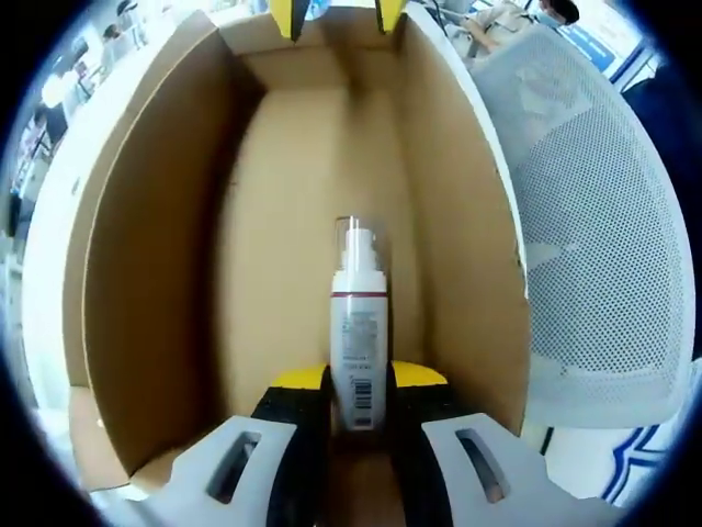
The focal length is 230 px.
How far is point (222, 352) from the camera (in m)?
0.115
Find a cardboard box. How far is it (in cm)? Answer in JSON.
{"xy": [252, 137], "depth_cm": 15.0}
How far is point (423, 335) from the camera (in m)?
0.128
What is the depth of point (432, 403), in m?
0.066
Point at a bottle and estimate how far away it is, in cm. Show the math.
Location: (359, 286)
Endpoints: (330, 323), (387, 323)
Apparent size = 387 - 330 = 57 px
Actual size: about 2.6 cm
Distance from the camera = focal length * actual size / apparent size = 230 * 2.6 / 57 = 10.5 cm
